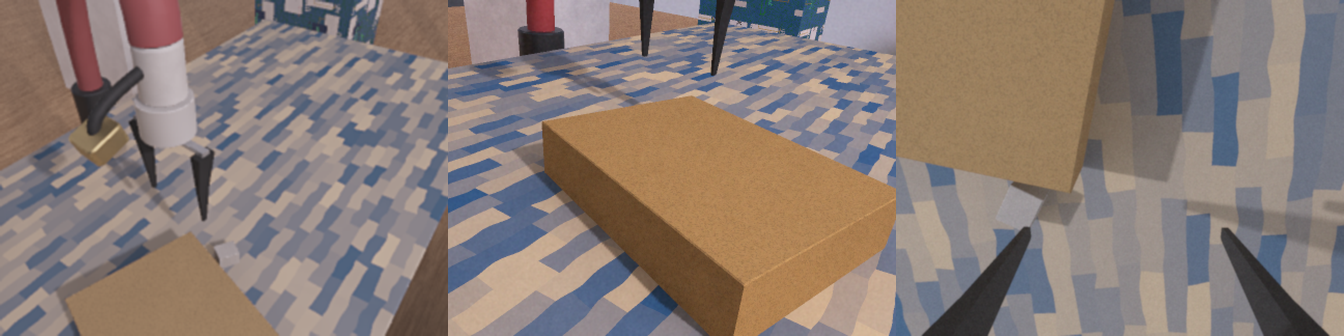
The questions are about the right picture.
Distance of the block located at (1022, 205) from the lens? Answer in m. 0.21
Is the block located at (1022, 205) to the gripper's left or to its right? left
